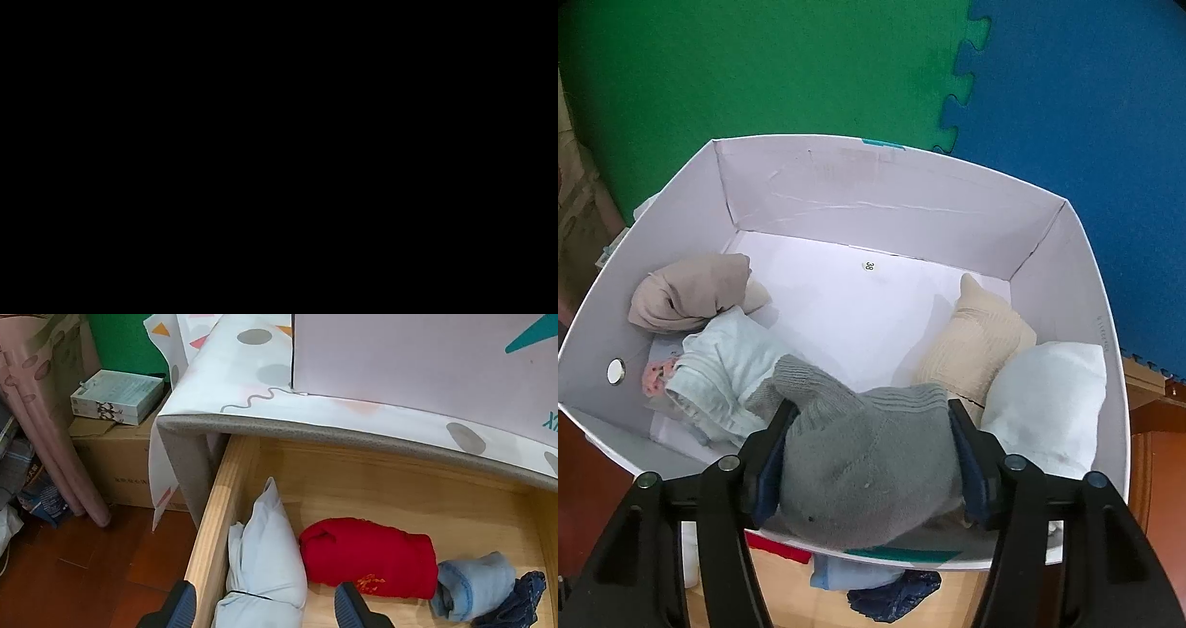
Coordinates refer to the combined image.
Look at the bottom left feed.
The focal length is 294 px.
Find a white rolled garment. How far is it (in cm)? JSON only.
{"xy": [270, 549], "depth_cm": 22.2}
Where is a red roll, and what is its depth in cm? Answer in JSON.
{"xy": [369, 560], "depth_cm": 21.1}
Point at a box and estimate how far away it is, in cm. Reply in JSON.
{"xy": [413, 329], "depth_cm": 13.1}
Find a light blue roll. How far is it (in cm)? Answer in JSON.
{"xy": [475, 587], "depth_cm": 19.3}
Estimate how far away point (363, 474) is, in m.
0.324
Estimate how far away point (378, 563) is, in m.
0.212
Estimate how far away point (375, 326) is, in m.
0.135
